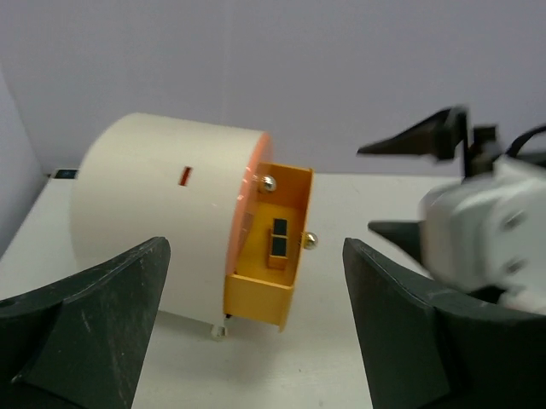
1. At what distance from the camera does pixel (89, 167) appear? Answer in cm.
32.2 centimetres
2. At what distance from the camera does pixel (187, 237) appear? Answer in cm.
30.7 centimetres
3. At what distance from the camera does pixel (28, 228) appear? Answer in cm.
56.8 centimetres
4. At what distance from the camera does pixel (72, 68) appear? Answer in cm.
58.3 centimetres
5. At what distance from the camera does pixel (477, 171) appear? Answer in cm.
20.6 centimetres
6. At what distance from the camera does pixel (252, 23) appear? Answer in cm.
57.1 centimetres
